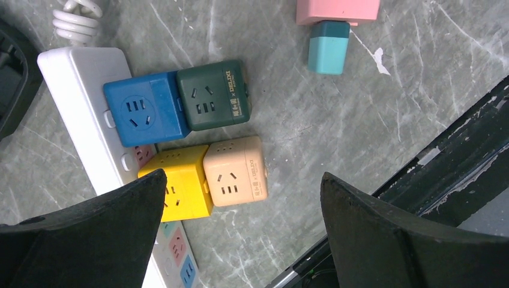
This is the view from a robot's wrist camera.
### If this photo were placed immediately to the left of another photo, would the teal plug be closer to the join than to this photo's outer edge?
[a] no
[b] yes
[b]

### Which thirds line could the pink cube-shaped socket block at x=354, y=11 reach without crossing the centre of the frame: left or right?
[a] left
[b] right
[b]

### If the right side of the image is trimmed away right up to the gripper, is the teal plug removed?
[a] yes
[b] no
[a]

